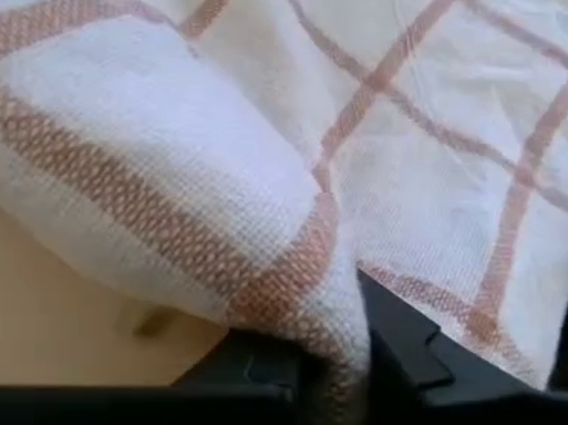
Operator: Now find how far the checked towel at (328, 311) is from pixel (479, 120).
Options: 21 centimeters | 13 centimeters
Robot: 13 centimeters
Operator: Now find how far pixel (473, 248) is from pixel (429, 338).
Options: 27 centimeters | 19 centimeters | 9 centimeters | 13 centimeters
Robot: 9 centimeters
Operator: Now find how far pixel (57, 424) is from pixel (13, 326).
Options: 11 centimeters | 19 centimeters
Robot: 11 centimeters
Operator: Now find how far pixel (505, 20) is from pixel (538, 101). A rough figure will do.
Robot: 4 centimeters
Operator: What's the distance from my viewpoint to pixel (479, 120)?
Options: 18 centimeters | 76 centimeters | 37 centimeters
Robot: 18 centimeters
